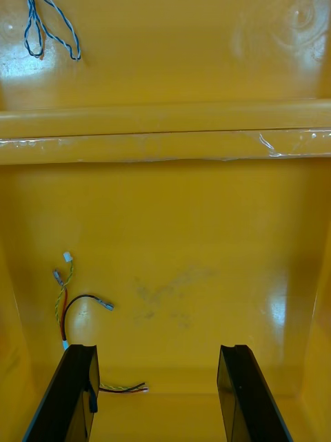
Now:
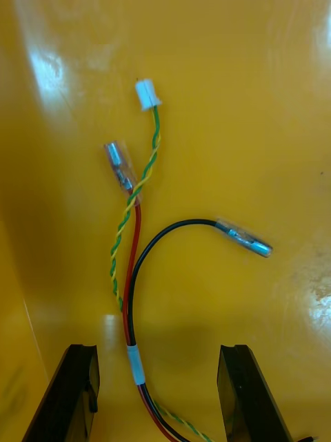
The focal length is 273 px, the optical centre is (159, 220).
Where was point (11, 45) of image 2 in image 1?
[21, 237]
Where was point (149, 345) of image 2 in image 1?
[72, 341]
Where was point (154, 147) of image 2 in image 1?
[71, 271]
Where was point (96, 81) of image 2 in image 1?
[50, 250]
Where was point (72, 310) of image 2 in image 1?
[39, 325]
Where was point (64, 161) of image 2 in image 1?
[38, 272]
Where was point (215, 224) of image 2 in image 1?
[93, 297]
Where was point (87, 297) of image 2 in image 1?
[46, 320]
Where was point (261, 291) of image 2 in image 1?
[114, 321]
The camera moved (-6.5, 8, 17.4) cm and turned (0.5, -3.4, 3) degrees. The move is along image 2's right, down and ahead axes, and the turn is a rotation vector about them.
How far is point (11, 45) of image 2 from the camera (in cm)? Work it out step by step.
Match in image 1: (21, 237)
Lens distortion: small
Without the rotation = (21, 237) rotated by (-0.5, 3.4, -3) degrees = (42, 245)
Parallax in y = 245 - 45 = 200 px
Pixels from centre = 245 - 220 = 25 px
Depth = (focal length * move down - pixels from centre * move ahead) / parallax = (273 * 8 - 25 * 17.4) / 200 = (2184 - 435) / 200 = 1749 / 200 = 8.7 cm
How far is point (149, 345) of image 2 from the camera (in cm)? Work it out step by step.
Match in image 1: (72, 341)
Lens distortion: small
Without the rotation = (72, 341) rotated by (-0.5, 3.4, -3) degrees = (96, 346)
Parallax in x = 96 - 149 = -53 px
Pixels from centre = 96 - 159 = -63 px
Depth = (focal length * move right - pixels from centre * move ahead) / parallax = (273 * (-6.5) - (-63) * 17.4) / (-53) = (-1774.5 - (-1096.2)) / (-53) = -678.3 / (-53) = 12.8 cm
